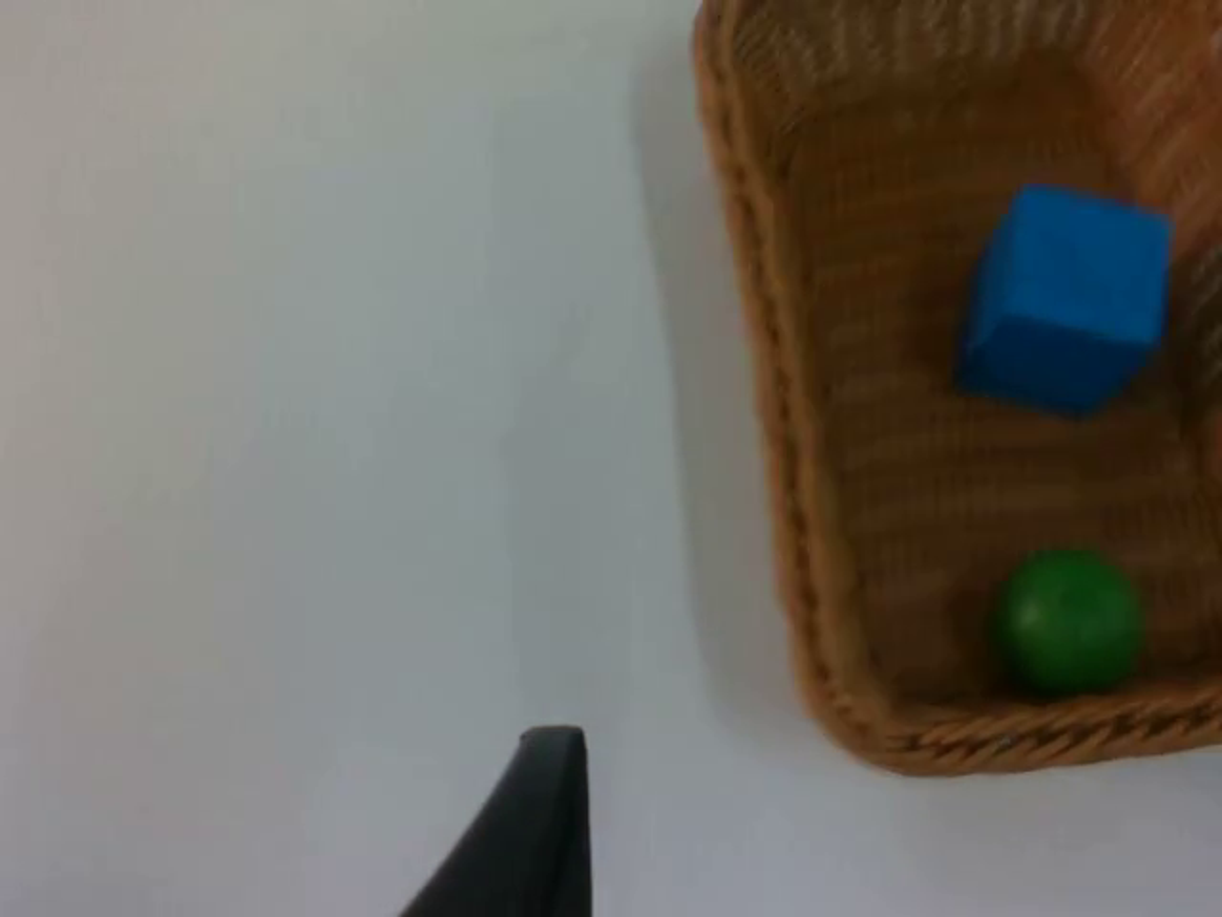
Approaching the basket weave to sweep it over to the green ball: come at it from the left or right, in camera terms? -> Left.
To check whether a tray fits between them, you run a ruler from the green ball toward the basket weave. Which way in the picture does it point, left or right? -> Left.
